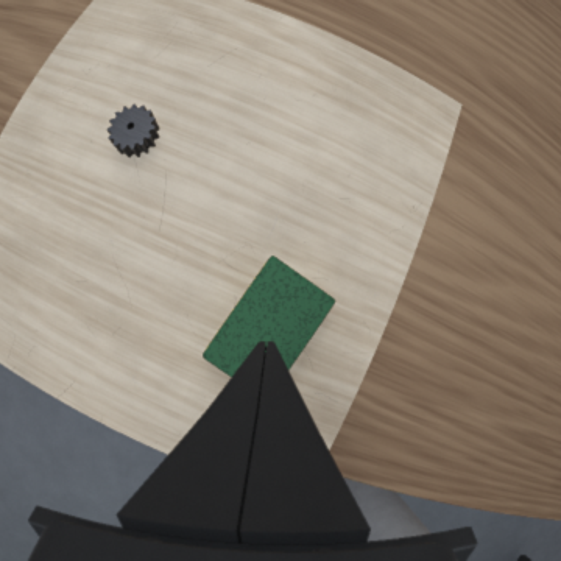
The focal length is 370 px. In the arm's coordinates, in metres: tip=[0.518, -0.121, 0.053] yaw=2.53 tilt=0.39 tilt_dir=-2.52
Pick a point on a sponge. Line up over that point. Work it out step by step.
Sponge: at (270, 317)
Where the gripper would land: (257, 327)
Offset right in the image: about 0.008 m
Offset up in the image: about 0.007 m
Image right, in the arm's axes = (cos(yaw), sin(yaw)) = (cos(2.53), sin(2.53)) = (-0.819, 0.574)
Image up, in the arm's axes = (-sin(yaw), cos(yaw)) = (-0.574, -0.819)
Move = offset right * image right + offset up * image up = 0.008 * (-0.819, 0.574) + 0.007 * (-0.574, -0.819) = (-0.011, -0.001) m
Goal = tip + move = (0.518, -0.121) + (-0.011, -0.001) = (0.507, -0.122) m
Length of the move = sqrt((-0.011)^2 + (-0.001)^2) = 0.011 m
Already lined up (within 0.02 m)? 0.011 < 0.02, so yes
